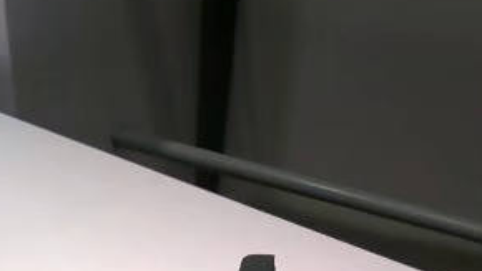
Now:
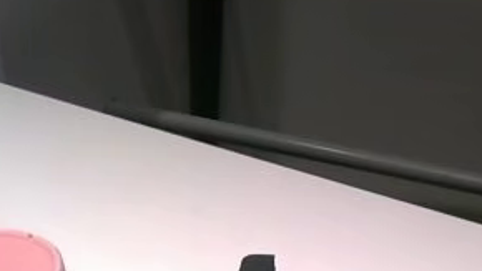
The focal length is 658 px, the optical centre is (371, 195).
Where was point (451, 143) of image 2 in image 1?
[450, 184]
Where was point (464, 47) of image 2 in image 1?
[468, 91]
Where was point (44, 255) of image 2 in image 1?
out of view
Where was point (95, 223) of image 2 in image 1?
out of view
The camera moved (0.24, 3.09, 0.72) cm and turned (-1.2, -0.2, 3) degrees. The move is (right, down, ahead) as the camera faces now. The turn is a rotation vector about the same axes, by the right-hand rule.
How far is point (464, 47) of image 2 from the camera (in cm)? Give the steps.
In image 1: (468, 91)
Lens distortion: small
Without the rotation = (468, 91) rotated by (1.2, 0.2, -3) degrees = (465, 72)
Shift in y = 72 - 47 = 25 px
Pixels from centre = 72 - 195 = -123 px
Depth = (focal length × move down - pixels from centre × move ahead) / shift = (658 × 3.09 - (-123) × 0.72) / 25 = (2033.22 - (-88.56)) / 25 = 2121.78 / 25 = 84.9 cm
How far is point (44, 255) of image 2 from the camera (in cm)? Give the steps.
In image 1: out of view, so can't triangulate
Estimated depth ≈ 22.3 cm
